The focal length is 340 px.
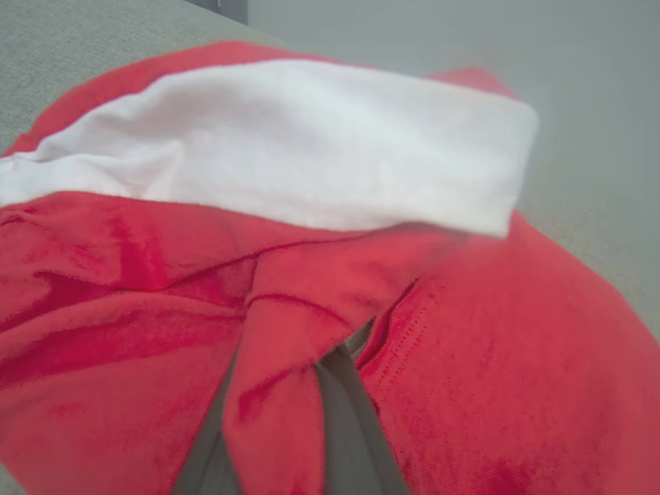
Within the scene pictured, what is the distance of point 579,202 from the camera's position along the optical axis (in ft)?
0.780

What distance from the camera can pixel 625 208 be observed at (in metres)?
0.246

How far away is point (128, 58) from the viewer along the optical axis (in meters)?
0.221

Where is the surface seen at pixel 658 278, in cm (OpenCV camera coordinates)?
(19.9, 1.9, 22.2)

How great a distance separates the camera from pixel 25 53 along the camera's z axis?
20.4cm

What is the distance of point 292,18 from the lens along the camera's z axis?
47.3 cm

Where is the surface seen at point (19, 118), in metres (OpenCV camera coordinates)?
(-0.179, -0.076, 0.178)

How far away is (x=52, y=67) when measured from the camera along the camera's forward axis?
0.665 ft

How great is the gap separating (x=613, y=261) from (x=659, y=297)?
0.109ft

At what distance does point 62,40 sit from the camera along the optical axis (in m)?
0.217

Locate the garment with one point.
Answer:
(122, 274)

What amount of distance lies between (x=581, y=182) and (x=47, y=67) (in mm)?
358

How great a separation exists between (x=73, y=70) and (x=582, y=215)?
1.103 ft

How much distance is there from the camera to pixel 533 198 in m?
0.229
